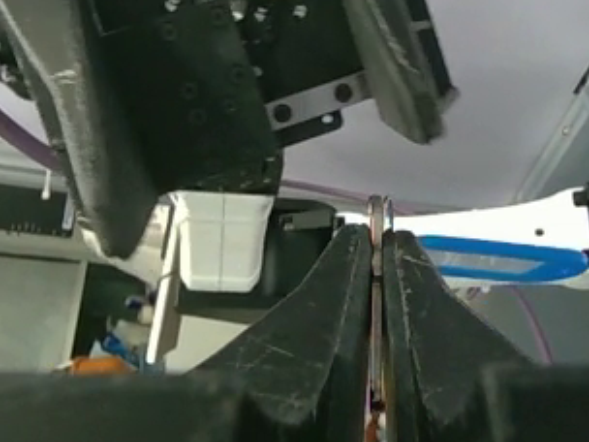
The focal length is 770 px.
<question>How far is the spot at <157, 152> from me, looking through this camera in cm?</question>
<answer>Approx. 23.5 centimetres.</answer>
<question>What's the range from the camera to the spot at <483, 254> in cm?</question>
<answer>Approx. 55.2 centimetres.</answer>
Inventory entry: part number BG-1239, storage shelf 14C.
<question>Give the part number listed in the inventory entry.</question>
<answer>The part number listed is BG-1239.</answer>
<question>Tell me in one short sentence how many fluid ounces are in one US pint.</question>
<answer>There are 16 US fluid ounces in one US pint.</answer>
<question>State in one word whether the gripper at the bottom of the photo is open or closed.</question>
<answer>Closed</answer>
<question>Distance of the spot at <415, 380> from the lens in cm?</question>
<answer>Approx. 7.6 centimetres.</answer>
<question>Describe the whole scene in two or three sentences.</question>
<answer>Two dark, scratched gripper fingers point up from the bottom of the photo, with another dark piece of equipment hanging in from the top. Between and behind them are a white, box-like part and a long white object with a blue-edged panel on the right. The background is a pale grey surface, with purple cables and some small colourful items at the lower left.</answer>
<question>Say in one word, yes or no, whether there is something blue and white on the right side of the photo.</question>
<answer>Yes</answer>
